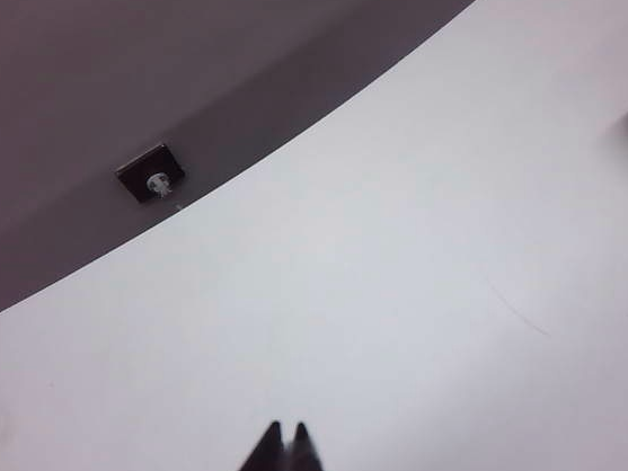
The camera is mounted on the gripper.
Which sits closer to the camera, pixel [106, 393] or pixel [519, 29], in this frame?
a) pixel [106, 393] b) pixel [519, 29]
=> a) pixel [106, 393]
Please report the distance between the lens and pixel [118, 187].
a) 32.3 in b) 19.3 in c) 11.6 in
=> a) 32.3 in
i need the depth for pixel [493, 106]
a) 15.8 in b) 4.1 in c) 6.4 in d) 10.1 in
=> a) 15.8 in
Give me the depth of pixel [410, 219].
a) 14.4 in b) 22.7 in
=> a) 14.4 in
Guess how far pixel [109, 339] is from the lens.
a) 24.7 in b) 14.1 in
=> b) 14.1 in
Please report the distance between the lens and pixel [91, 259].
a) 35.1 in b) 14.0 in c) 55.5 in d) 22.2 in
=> a) 35.1 in
